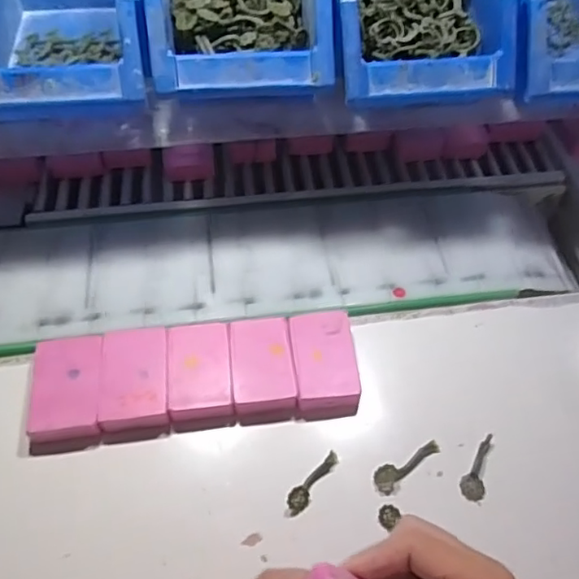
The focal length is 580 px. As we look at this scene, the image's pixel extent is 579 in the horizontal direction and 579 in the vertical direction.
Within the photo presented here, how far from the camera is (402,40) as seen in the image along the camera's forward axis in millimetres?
426

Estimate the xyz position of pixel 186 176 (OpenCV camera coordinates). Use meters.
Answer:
(-0.094, -0.104, 0.545)

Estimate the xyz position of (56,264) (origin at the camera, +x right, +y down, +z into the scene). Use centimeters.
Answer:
(-18.7, -2.0, 48.1)

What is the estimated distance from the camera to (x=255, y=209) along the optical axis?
20.35 inches

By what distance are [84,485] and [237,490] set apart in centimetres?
9.9

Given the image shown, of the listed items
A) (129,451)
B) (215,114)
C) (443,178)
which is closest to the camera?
(129,451)

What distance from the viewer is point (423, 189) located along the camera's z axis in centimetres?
53.2

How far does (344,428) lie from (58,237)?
289 mm

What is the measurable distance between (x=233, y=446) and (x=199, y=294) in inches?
4.99

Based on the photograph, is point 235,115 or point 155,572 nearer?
point 155,572

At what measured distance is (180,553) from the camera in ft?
1.161

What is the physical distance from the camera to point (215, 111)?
17.15 inches

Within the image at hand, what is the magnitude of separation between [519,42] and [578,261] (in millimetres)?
211

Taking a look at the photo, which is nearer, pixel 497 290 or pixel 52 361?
pixel 52 361

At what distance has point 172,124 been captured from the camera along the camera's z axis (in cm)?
42.8

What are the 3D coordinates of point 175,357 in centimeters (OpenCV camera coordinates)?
(-8.0, 4.8, 41.5)

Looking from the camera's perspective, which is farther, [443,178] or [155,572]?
[443,178]

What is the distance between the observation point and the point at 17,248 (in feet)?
1.628

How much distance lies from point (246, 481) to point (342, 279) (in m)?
0.179

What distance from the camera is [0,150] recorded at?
1.364 ft

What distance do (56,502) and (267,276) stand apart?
21.8 centimetres

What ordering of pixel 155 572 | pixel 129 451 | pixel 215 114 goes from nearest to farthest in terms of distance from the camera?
pixel 155 572
pixel 129 451
pixel 215 114

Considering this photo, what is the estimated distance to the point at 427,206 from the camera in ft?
1.685
